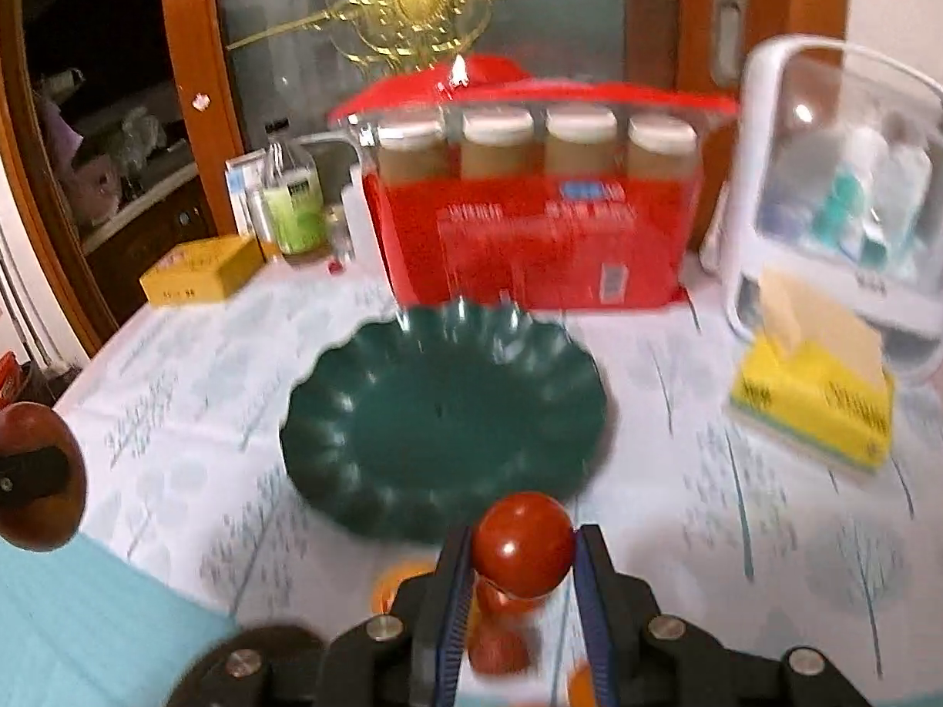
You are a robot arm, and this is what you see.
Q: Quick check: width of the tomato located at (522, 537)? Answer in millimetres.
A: roughly 24mm
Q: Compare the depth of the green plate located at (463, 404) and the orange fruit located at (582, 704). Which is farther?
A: the green plate
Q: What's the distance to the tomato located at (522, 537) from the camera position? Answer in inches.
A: roughly 4.3in
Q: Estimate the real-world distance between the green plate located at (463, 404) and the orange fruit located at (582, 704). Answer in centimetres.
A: roughly 23.3cm
